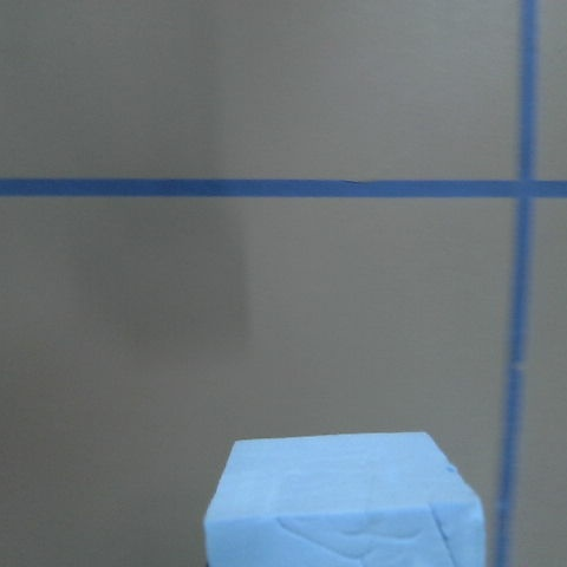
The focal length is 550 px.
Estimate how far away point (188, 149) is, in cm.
30.4
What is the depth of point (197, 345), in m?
0.310
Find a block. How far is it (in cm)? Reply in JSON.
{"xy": [271, 513], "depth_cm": 13.3}
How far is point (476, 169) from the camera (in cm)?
30.6
